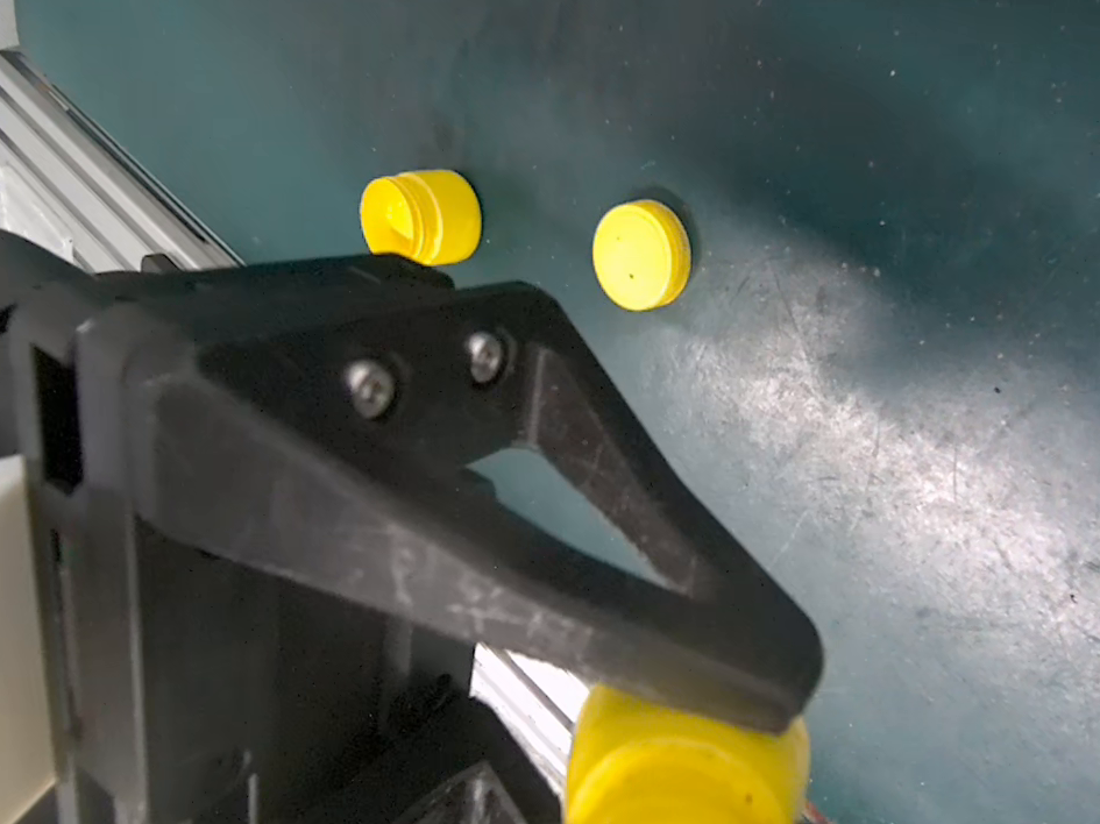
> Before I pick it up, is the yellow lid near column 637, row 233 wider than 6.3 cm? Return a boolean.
False
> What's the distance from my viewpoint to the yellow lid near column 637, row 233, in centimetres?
25.9 cm.
